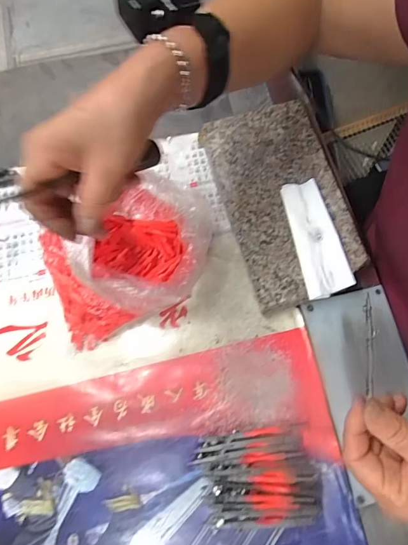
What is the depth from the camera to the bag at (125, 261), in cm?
36.9
